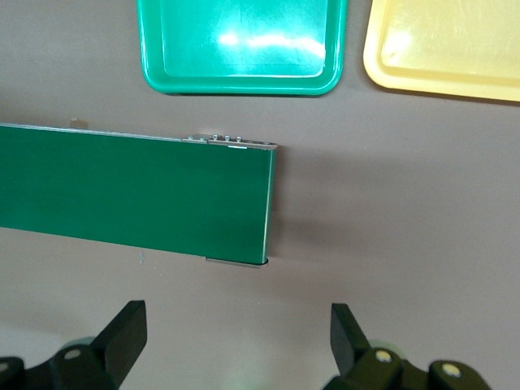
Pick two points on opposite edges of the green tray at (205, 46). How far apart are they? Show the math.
Physical span ~ 25.2 cm
Edges: (140, 47), (343, 47)
Span in pixels = 343 - 140 = 203 px
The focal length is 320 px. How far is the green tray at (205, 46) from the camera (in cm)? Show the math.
Depth = focal length * physical span / span in pixels = 320 * 25.2 / 203 = 39.7 cm
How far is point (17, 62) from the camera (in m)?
0.46
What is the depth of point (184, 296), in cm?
53.0
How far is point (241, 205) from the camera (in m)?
0.39
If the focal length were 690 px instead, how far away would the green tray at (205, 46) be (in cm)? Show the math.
Depth = focal length * physical span / span in pixels = 690 * 25.2 / 203 = 85.7 cm
